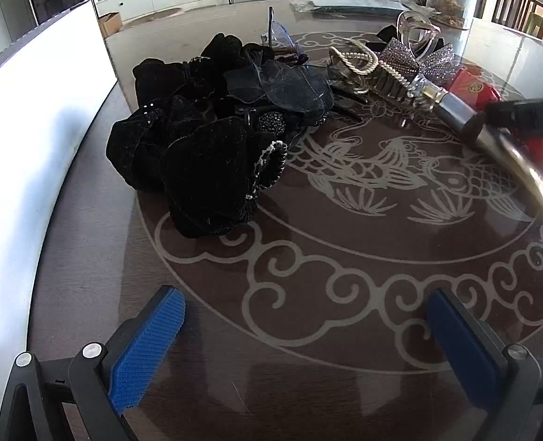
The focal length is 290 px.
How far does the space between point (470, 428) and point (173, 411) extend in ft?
0.409

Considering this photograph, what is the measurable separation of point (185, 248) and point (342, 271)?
2.97 inches

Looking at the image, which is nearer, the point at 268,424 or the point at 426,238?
the point at 268,424

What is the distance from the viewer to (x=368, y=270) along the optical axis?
0.123m

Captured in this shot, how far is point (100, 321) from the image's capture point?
119 mm

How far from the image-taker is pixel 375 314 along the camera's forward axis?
4.39 inches

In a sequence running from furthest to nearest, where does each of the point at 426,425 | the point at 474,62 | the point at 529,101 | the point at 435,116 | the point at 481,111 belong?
1. the point at 474,62
2. the point at 435,116
3. the point at 481,111
4. the point at 529,101
5. the point at 426,425

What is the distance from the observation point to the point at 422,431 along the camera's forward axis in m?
0.080

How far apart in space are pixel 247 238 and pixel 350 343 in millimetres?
68

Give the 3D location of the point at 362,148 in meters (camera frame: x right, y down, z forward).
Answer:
(0.055, -0.044, 0.166)

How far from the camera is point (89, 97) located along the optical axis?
0.685 feet

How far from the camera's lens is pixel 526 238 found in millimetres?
118

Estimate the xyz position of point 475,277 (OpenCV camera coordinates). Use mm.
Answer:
(98, 29, 113)

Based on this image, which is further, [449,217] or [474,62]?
[474,62]

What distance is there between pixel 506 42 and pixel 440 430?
0.569 meters

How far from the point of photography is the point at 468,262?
0.385 ft

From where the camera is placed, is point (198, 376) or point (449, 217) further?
point (449, 217)

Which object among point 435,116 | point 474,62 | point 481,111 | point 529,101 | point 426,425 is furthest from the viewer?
point 474,62

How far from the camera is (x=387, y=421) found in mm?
86

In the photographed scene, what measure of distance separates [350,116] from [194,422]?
19.7 cm

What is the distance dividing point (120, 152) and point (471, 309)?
0.189 meters

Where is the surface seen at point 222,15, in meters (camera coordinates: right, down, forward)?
(-0.082, -0.303, 0.348)

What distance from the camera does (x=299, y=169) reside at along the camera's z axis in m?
0.160
